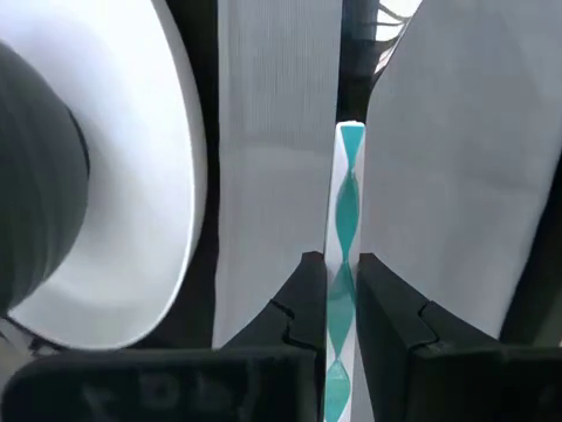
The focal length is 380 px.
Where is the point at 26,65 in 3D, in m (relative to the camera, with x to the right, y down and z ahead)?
(-0.113, -0.065, 0.178)

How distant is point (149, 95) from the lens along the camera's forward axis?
0.615ft

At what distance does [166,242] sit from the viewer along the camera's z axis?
0.210 m

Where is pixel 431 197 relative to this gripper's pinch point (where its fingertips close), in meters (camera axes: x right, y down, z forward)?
(0.036, -0.023, 0.027)

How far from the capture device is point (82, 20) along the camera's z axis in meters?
0.194

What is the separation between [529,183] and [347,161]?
0.207ft

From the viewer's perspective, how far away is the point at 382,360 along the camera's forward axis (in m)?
0.073

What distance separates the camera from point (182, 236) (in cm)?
20.2

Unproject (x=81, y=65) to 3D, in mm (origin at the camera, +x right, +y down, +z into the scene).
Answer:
(-101, -74, 201)

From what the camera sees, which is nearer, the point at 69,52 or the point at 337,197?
the point at 337,197

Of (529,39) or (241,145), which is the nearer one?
(529,39)

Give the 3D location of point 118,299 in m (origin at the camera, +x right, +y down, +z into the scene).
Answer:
(-0.100, 0.055, 0.244)

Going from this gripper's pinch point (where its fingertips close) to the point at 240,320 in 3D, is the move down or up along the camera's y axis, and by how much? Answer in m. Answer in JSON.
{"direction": "down", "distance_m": 0.035}

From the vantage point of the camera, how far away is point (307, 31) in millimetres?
141

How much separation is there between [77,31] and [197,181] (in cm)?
10.5

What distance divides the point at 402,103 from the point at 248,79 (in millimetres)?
62

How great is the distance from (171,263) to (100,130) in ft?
0.258

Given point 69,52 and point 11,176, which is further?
point 69,52

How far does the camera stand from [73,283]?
26.5cm

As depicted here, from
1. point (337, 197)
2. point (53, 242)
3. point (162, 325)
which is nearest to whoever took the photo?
point (337, 197)

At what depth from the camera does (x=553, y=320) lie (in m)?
0.118

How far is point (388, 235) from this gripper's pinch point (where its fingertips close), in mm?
48

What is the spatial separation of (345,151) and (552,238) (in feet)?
0.242

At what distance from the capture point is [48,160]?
16.4 centimetres

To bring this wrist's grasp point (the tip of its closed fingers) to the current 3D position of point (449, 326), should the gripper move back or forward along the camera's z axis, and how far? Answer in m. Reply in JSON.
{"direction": "back", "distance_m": 0.045}

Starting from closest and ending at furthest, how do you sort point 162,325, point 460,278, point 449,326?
point 449,326
point 460,278
point 162,325
